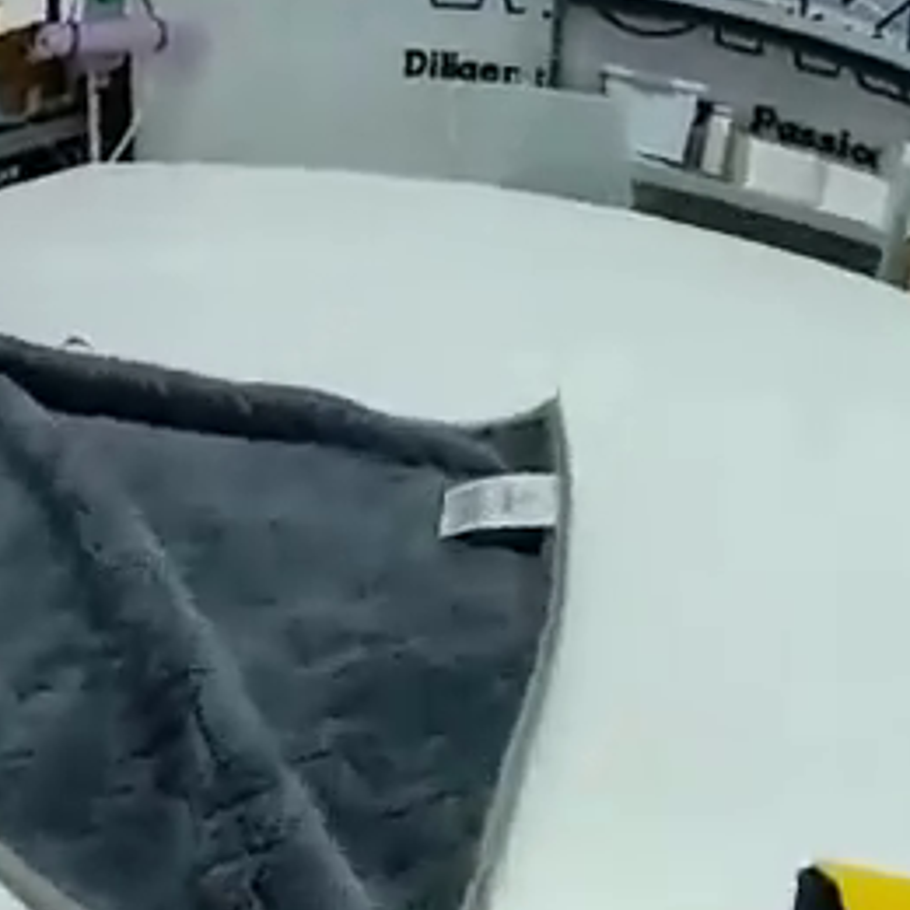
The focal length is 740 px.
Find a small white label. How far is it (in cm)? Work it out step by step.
Position in the image: (502, 502)
Edges: (444, 509), (559, 499)
Size in pixels = sqrt((559 - 444)^2 + (509 - 499)^2) = 115 px
Actual size ≈ 5.1 cm
Depth = focal length * actual size / size in pixels = 740 * 5.1 / 115 = 32.8 cm
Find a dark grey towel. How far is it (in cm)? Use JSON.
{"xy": [152, 617], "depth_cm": 24.3}
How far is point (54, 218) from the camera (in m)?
0.856
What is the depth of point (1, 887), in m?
0.182
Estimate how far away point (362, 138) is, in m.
2.651
